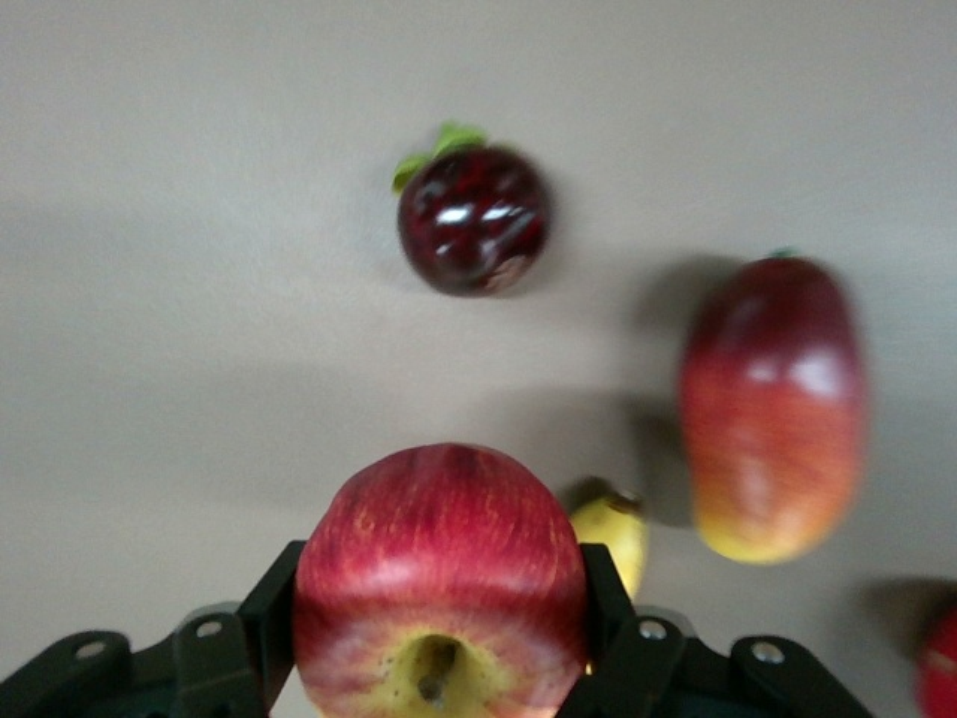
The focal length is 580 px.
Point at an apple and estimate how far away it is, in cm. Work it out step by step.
Position in the image: (440, 591)
Opposite edges: (296, 580), (585, 580)
Apparent span = 585 - 296 = 289 px
True span: about 6.4 cm
Depth = focal length * true span / apparent span = 580 * 6.4 / 289 = 12.8 cm
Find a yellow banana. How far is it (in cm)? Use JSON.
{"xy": [609, 519], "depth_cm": 24.7}
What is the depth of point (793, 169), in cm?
24.0
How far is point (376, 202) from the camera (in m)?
0.260
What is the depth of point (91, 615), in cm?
31.1
